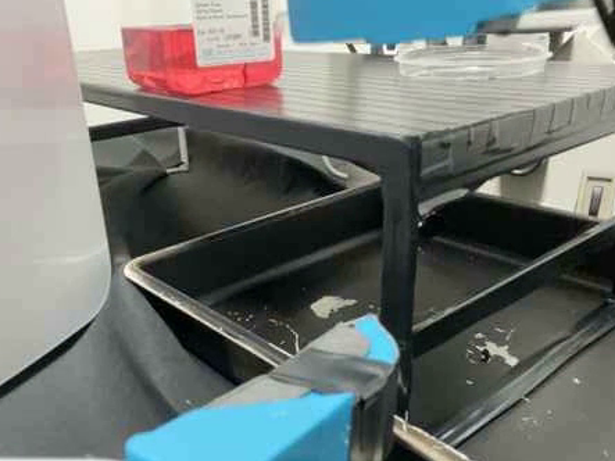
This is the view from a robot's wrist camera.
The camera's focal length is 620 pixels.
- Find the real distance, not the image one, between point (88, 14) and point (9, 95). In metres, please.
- Approx. 0.571 m
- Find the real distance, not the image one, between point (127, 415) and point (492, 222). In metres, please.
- Approx. 0.321 m
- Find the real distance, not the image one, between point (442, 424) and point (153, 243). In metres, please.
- Approx. 0.335 m
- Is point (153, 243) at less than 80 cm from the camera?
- Yes
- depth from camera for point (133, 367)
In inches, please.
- Approx. 13.8 in
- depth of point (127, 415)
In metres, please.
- Approx. 0.318 m
